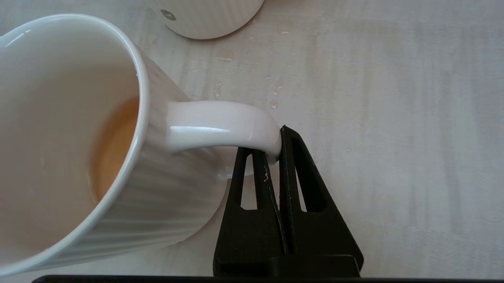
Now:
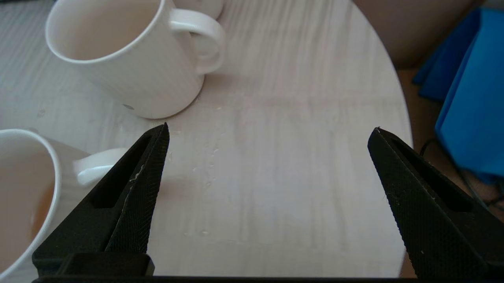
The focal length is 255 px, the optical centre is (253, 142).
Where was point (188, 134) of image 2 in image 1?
[243, 63]
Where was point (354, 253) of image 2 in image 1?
[472, 239]
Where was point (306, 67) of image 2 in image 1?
out of view
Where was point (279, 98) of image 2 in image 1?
[373, 22]
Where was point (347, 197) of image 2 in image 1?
[464, 164]
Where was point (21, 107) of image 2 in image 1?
[28, 17]
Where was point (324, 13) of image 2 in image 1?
out of view
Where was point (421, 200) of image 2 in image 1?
on the gripper
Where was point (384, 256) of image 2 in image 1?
out of view
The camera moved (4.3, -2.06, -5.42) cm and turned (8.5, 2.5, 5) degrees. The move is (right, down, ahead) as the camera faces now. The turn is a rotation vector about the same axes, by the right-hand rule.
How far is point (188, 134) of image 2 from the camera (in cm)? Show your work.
Same point in image 1: (243, 63)
Lens distortion: small
With the camera's turn undone = (243, 63) rotated by (-8.5, -2.5, -5) degrees = (227, 104)
Disparity in x = 227 - 188 = 39 px
Pixels from centre = 227 - 253 = -26 px
Depth = (focal length * move right - pixels from centre * move ahead) / disparity = (255 * 4.3 - (-26) * (-5.42)) / 39 = (1096.5 - 140.92) / 39 = 955.58 / 39 = 24.5 cm
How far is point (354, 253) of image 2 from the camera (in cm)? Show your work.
Same point in image 1: (472, 239)
Lens distortion: small
With the camera's turn undone = (472, 239) rotated by (-8.5, -2.5, -5) degrees = (476, 260)
Disparity in x = 476 - 354 = 122 px
Pixels from centre = 476 - 253 = 223 px
Depth = (focal length * move right - pixels from centre * move ahead) / disparity = (255 * 4.3 - 223 * (-5.42)) / 122 = (1096.5 - (-1208.66)) / 122 = 2305.16 / 122 = 18.9 cm
